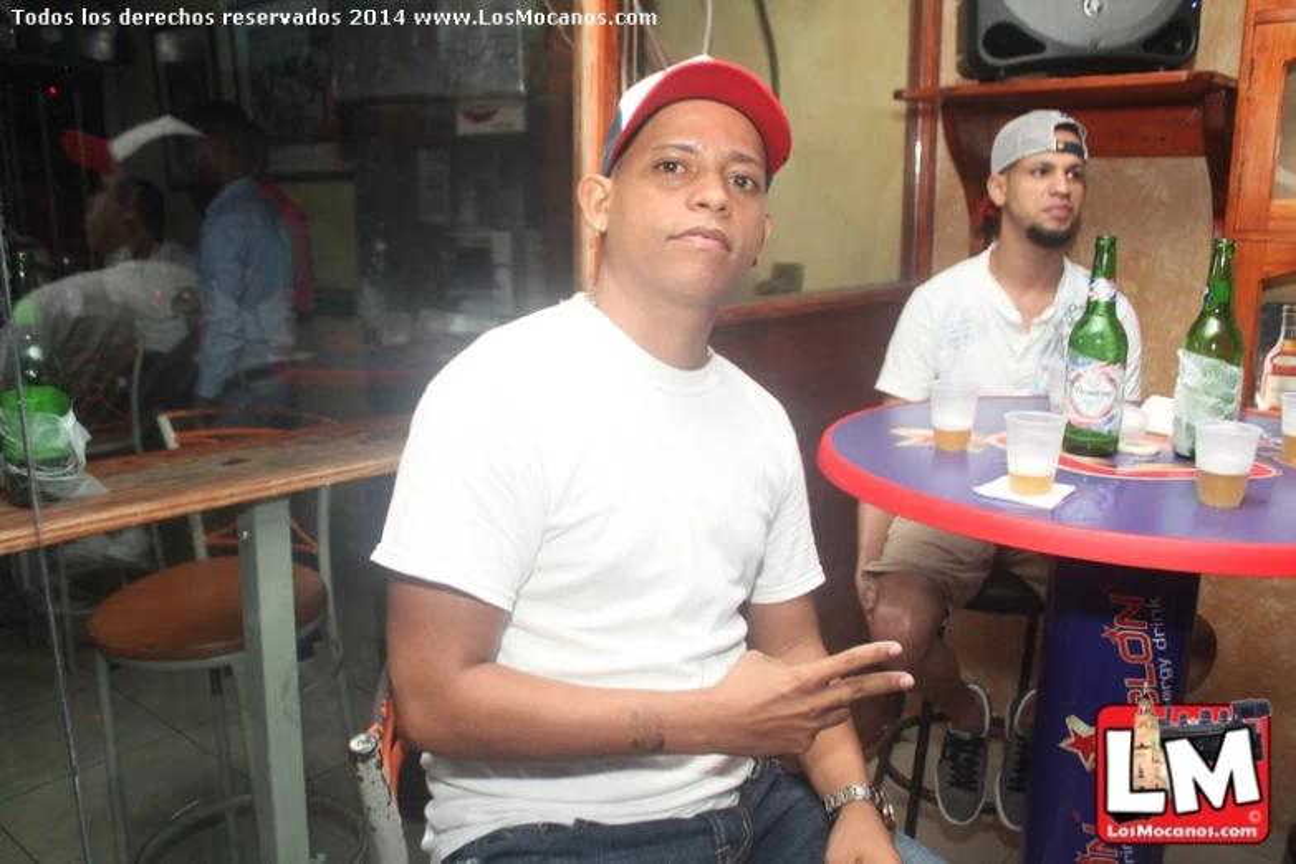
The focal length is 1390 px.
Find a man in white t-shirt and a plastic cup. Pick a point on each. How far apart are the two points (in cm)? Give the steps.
Man in white t-shirt: at (633, 548), depth ≈ 137.0 cm
Plastic cup: at (1225, 462), depth ≈ 152.7 cm
Difference in the image plane ≈ 65.7 cm
Depth difference = 152.7 - 137.0 = 15.7 cm
Total distance = √(difference in the image plane² + depth difference²) = √(65.7² + 15.7²) = 67.5 cm
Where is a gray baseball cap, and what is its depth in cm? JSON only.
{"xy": [1035, 138], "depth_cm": 242.9}
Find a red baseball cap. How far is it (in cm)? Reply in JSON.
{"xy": [702, 88], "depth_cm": 148.3}
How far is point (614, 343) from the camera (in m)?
1.447
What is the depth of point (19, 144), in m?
1.619
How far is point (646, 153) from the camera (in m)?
1.482
